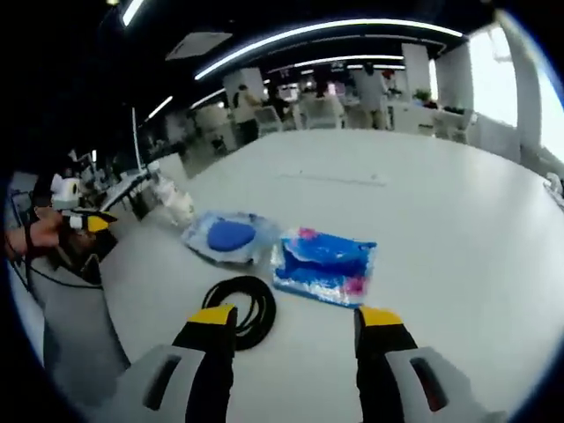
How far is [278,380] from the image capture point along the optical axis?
144 mm

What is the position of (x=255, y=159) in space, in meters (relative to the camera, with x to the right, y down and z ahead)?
(-0.147, -0.249, 0.731)

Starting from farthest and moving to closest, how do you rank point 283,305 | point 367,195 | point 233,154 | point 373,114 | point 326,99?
point 373,114 → point 326,99 → point 233,154 → point 367,195 → point 283,305

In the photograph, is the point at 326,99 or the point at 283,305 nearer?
the point at 283,305

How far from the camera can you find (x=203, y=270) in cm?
29.2

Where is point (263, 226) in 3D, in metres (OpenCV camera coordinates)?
(-0.049, 0.013, 0.339)

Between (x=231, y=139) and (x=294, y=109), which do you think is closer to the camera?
(x=294, y=109)

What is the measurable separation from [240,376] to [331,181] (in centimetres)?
43.8

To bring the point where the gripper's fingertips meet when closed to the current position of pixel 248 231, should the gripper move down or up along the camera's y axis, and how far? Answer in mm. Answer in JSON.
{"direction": "up", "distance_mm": 34}

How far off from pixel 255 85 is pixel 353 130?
3176mm

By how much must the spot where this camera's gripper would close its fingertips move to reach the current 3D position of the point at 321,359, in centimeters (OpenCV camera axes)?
(2.1, 9.5, 2.9)

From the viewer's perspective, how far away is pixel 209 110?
356.1 cm

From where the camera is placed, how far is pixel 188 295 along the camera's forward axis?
0.25 meters

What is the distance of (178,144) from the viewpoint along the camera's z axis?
3830 mm

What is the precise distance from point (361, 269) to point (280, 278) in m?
0.11

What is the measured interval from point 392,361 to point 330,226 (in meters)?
0.28

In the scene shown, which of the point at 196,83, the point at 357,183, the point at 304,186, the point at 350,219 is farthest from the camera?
the point at 196,83

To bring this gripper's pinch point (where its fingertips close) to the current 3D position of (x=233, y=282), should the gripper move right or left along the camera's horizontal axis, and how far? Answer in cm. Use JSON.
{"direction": "left", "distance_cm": 9.4}

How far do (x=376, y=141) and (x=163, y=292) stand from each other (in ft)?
2.80

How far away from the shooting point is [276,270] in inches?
9.83

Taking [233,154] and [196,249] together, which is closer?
[196,249]

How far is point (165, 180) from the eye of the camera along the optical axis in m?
0.38

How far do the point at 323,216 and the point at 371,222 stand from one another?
0.297ft

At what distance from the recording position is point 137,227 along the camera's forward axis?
490mm

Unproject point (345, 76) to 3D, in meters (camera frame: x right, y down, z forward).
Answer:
(0.897, -2.378, 2.325)

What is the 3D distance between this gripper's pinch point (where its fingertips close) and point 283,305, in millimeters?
111

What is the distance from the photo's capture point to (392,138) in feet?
2.26
